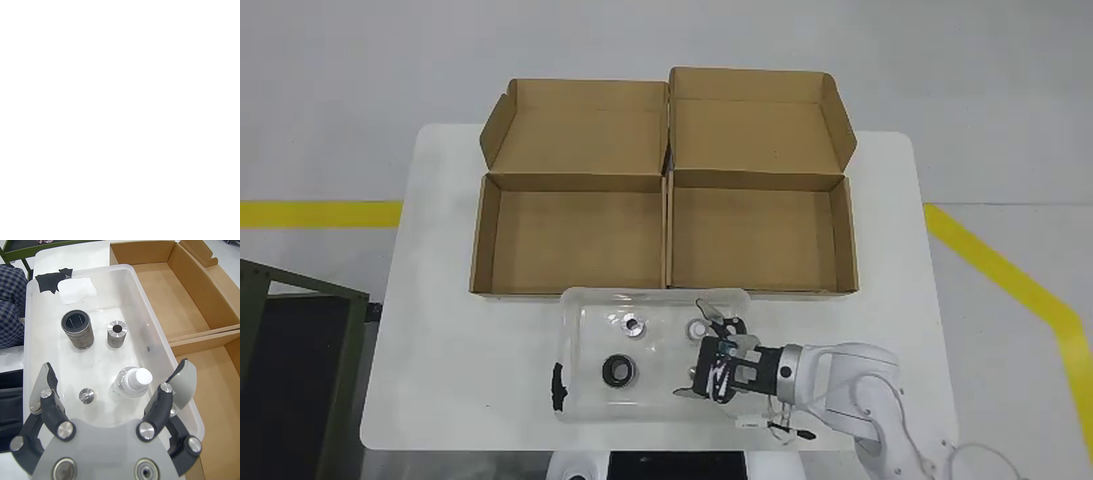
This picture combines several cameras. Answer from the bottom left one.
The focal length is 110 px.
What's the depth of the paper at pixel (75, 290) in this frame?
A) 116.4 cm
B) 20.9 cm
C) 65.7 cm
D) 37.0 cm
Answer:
B)
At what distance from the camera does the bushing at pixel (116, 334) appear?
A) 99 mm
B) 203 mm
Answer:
B)
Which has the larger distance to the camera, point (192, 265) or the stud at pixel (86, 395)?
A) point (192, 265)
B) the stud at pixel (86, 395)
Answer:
A)
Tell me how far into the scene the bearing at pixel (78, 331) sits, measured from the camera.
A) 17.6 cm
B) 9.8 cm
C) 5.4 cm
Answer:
A)
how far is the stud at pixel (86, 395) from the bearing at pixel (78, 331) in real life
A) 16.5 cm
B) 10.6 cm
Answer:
B)
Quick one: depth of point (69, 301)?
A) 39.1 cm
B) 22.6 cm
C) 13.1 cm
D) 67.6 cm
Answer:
B)
